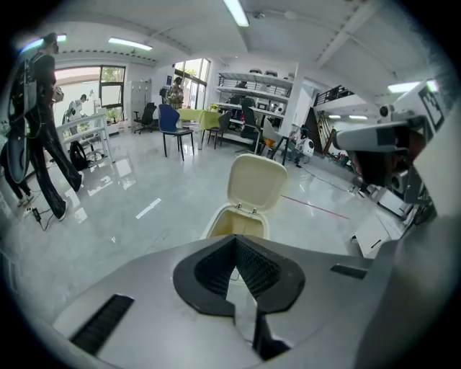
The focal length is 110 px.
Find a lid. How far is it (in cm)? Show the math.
Position in the image: (256, 179)
Opposite edges: (230, 173), (280, 194)
Apparent size = sqrt((280 - 230)**2 + (194 - 173)**2) = 54 px
Physical size ~ 18.5 cm
Depth = focal length * physical size / apparent size = 110 * 18.5 / 54 = 37.7 cm
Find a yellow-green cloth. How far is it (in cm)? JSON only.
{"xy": [207, 118], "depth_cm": 182.6}
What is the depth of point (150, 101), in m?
2.925
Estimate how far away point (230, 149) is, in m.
2.460
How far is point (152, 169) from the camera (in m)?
1.251
